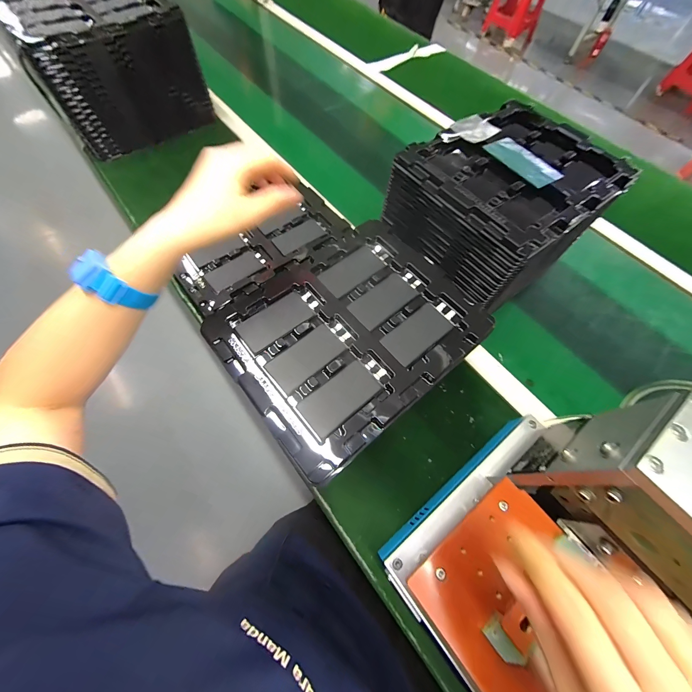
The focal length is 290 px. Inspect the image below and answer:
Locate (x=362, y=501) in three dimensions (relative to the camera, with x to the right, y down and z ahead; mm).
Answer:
(21, 199, 372)

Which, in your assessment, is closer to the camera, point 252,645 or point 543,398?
point 252,645

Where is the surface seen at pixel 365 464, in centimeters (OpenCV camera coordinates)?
(2.6, 15.9, 39.1)

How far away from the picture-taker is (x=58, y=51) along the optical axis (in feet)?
1.686

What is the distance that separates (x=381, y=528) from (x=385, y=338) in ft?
0.770

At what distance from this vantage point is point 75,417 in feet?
0.911

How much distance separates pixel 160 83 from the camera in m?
0.591

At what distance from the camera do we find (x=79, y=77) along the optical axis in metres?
0.540

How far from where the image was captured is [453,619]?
250 mm

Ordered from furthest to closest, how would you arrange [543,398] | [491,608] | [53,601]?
[543,398] > [491,608] > [53,601]

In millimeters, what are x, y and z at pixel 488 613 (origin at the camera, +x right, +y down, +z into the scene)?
(118, 222, 240)

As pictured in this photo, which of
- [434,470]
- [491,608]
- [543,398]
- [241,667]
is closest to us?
[241,667]

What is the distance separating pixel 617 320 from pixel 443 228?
400mm

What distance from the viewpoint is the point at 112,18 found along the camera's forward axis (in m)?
0.541

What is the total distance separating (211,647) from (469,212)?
446 mm

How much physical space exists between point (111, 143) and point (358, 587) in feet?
3.203

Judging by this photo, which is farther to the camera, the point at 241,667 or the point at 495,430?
the point at 495,430

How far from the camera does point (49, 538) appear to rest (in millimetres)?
182

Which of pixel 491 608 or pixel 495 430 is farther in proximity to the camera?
pixel 495 430

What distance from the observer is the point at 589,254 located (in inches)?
22.75

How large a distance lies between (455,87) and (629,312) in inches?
39.17

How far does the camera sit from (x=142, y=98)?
1.929 ft

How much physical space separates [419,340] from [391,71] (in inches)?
40.92
